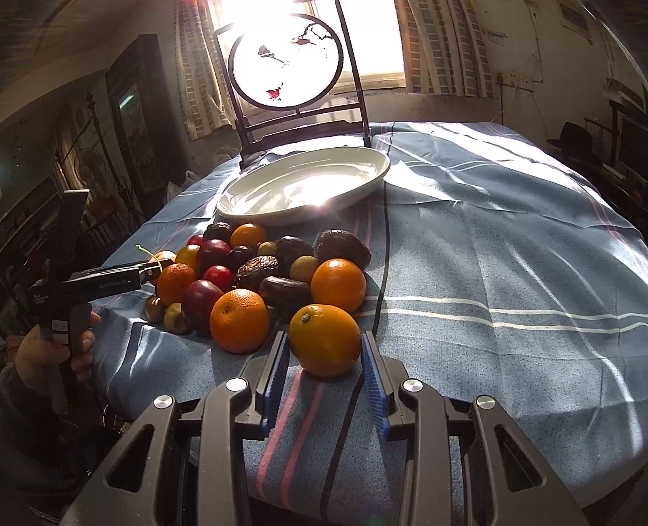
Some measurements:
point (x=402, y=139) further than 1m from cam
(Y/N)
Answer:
N
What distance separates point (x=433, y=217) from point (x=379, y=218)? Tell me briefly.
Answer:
About 0.060m, straight-line.
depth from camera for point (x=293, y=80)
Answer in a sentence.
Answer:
It's roughly 0.504m from the lens.
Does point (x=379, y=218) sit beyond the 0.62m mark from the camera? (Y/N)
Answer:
N
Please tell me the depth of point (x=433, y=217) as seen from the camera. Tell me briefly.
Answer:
0.241m, roughly.
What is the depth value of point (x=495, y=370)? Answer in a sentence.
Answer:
I'd say 0.105m.
